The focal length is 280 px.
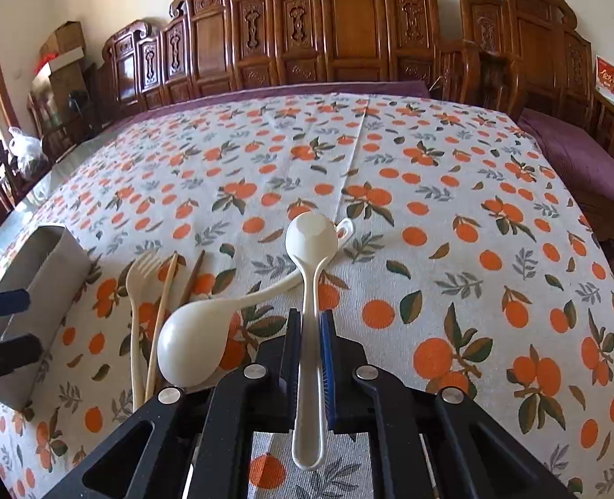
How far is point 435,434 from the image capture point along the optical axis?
5.9 cm

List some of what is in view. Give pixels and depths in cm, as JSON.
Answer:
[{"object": "small white spoon", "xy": [311, 235], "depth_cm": 15.2}, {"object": "larger white ladle", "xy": [190, 341], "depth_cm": 14.1}, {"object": "orange-print tablecloth", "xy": [401, 200], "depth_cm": 24.4}, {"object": "cream fork", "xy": [137, 288], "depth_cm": 20.4}]

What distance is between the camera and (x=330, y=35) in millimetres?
895

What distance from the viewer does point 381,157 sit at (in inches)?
11.89

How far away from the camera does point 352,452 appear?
0.371 feet

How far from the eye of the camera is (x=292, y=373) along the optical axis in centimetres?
8.2

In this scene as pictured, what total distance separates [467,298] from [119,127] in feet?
5.778

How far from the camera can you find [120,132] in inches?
25.38

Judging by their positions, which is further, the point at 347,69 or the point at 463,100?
the point at 347,69

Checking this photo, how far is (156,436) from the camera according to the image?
0.159 ft

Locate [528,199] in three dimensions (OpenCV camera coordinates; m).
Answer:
(0.243, -0.055, 0.225)

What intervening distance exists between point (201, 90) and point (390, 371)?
1504mm

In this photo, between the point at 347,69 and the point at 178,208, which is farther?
the point at 347,69

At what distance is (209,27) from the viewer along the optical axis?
97.6 centimetres

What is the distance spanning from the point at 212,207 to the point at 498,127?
0.471m

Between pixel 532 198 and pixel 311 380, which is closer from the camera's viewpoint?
pixel 311 380

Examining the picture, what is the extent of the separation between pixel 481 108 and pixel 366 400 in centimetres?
58.7

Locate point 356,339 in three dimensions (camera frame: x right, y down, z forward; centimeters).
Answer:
(3.0, 5.5, 16.0)
